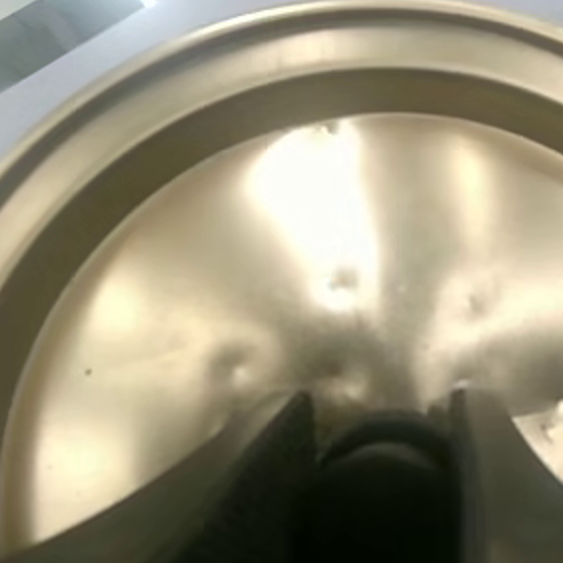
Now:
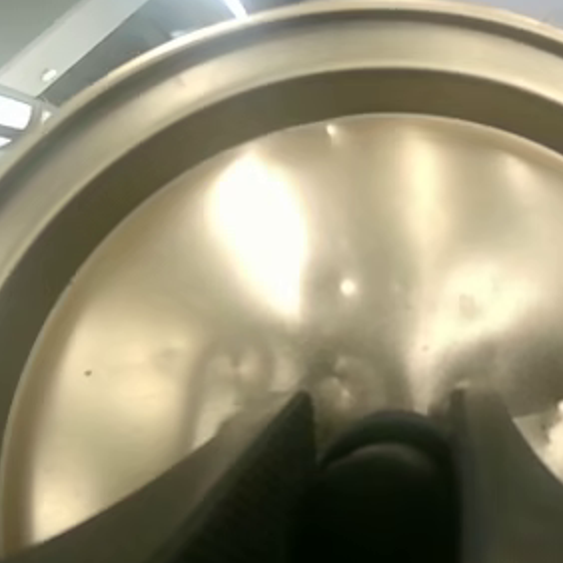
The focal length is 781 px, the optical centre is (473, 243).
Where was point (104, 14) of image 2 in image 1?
out of view
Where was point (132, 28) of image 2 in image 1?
[35, 12]
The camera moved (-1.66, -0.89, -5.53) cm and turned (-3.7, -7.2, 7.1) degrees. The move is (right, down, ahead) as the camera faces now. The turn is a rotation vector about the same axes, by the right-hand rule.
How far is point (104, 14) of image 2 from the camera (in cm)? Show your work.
Same point in image 1: out of view, so can't triangulate
Depth ≈ 298.6 cm
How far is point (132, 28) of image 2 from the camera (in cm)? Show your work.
Same point in image 1: (35, 12)
Lens distortion: too large to triangulate
Depth ≈ 322.3 cm
